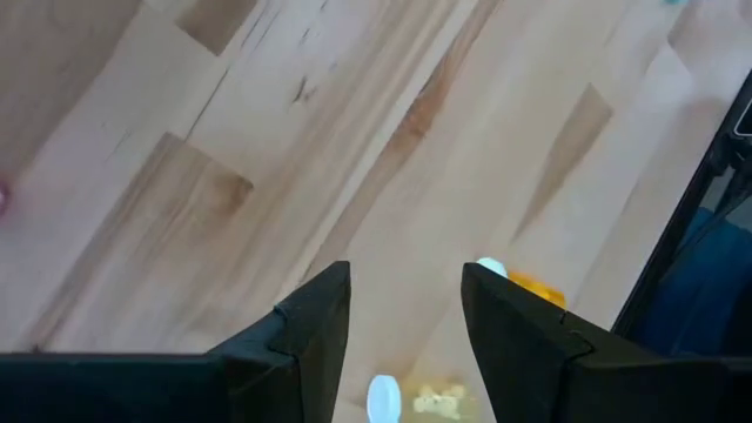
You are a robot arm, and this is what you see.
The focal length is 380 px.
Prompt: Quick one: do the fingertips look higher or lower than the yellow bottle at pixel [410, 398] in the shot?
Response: higher

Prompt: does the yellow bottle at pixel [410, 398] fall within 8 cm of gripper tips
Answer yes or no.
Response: no

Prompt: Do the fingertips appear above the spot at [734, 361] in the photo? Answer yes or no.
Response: yes

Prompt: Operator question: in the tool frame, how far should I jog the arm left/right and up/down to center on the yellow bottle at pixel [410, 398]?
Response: right by 0.9 cm, down by 12.8 cm

